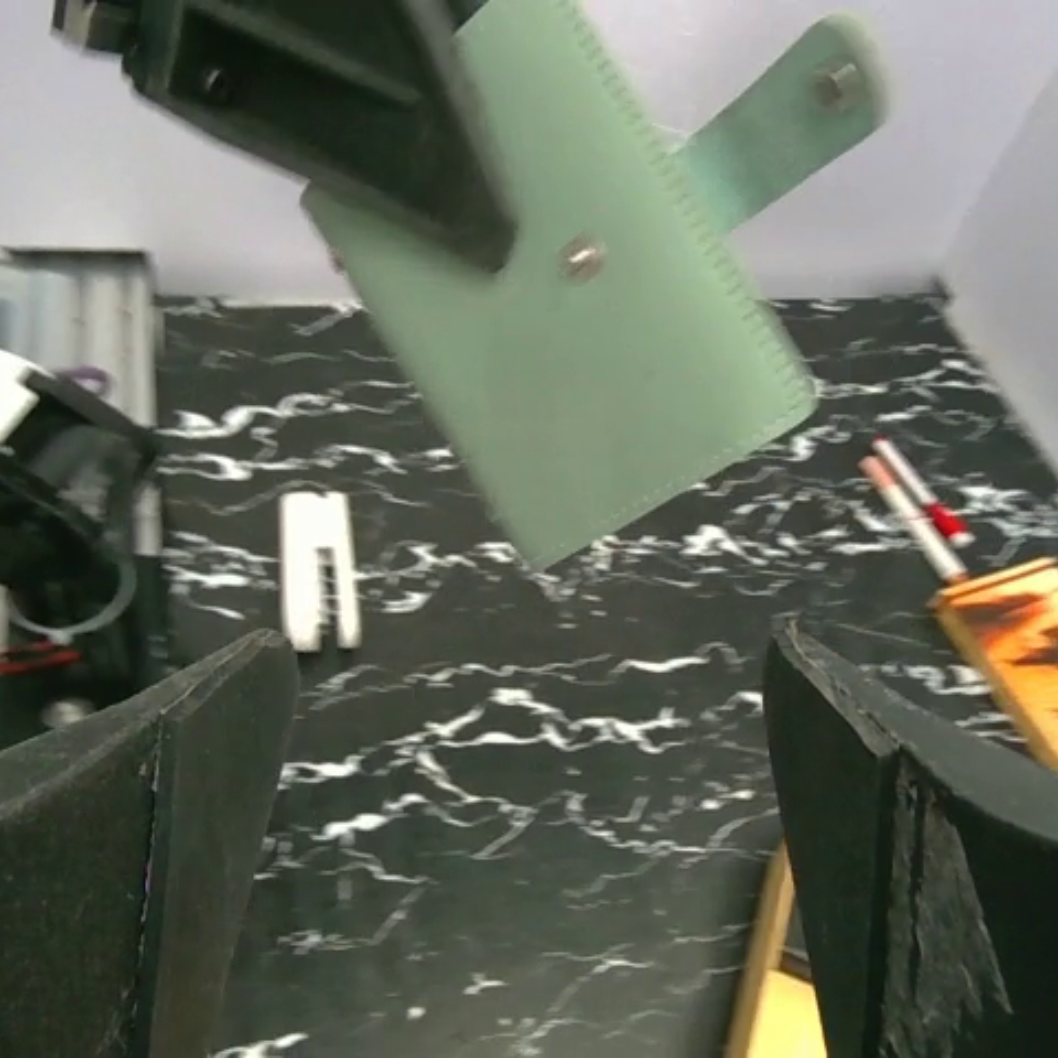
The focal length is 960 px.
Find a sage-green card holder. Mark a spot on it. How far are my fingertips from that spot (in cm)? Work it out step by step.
Where the fingertips would meet: at (524, 652), depth ≈ 14.9 cm
Sage-green card holder: at (602, 364), depth ≈ 20.0 cm
Forward = object depth − fingertip depth = 20.0 − 14.9 = 5.1 cm
Right of the fingertips ≈ 1.4 cm
Down from the fingertips ≈ -5.4 cm
Total distance = √(forward² + right² + down²) = √(5.1² + 1.4² + (-5.4)²) = 7.6 cm
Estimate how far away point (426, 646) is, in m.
0.575
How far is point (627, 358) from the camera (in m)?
0.197
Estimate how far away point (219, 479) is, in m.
0.615
